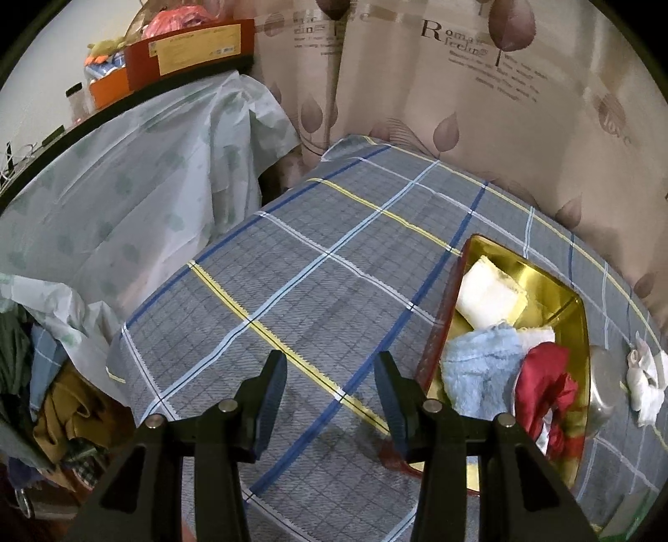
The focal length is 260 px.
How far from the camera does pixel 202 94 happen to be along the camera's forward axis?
44.1 cm

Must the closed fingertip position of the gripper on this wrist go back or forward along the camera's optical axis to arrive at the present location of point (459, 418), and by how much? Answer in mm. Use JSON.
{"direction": "back", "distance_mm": 65}

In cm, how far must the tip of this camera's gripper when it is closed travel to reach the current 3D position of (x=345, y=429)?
8.1

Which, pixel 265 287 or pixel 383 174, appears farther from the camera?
pixel 383 174

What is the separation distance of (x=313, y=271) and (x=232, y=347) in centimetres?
10.9

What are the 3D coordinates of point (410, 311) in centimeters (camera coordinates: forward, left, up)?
(23.4, -7.7, -2.3)

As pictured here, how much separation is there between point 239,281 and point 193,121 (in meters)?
0.52

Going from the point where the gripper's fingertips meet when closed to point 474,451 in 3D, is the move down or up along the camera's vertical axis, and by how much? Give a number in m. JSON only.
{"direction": "down", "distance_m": 0.020}

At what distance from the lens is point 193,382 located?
7.16 inches

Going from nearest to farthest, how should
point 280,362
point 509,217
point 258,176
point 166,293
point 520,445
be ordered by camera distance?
point 520,445 < point 280,362 < point 166,293 < point 509,217 < point 258,176

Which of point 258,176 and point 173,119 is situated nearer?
point 173,119

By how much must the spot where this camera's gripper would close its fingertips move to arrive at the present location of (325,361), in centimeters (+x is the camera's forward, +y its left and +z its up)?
(7.1, 0.3, -2.5)

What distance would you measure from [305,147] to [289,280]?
1.320ft

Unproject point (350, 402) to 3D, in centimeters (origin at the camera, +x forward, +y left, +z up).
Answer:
(18.2, -1.6, -8.9)

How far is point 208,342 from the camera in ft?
0.67

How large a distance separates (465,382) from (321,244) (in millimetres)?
201

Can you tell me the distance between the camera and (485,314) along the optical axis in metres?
0.21

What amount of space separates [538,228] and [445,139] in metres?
0.24

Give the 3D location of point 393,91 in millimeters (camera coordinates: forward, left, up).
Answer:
(386, -126, 388)

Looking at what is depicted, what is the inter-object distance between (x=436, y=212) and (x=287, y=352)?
27.5cm

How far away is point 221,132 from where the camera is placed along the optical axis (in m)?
0.54

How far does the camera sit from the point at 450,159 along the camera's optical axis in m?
0.43

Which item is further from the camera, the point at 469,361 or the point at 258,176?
the point at 258,176

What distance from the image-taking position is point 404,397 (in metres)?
0.08

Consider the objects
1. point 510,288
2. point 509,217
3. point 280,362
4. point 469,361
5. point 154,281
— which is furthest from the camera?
point 154,281

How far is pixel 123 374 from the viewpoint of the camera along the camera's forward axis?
17.7 centimetres

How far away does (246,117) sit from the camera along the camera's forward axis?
55.9 centimetres
